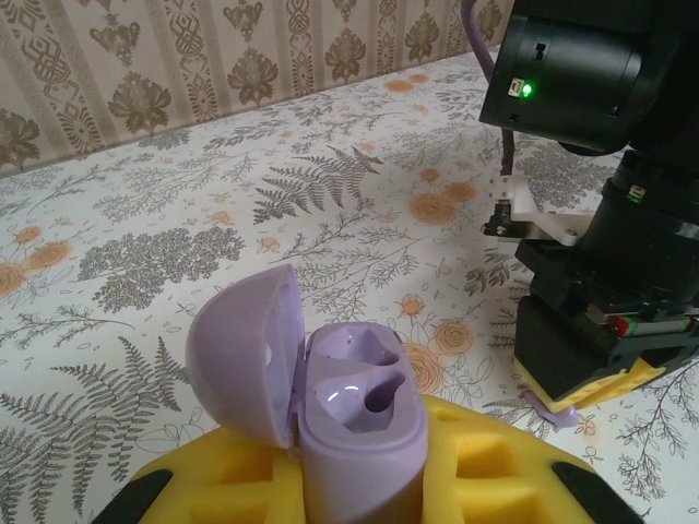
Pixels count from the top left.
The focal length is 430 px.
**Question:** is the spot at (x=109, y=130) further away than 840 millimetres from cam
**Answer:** No

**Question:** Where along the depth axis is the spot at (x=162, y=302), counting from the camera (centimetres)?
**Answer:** About 32.0 centimetres from the camera.

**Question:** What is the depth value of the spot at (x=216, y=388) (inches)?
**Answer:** Roughly 2.4 inches.

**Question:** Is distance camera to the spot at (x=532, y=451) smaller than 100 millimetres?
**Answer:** Yes

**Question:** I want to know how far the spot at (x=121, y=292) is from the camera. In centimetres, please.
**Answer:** Depth: 32.6 centimetres.

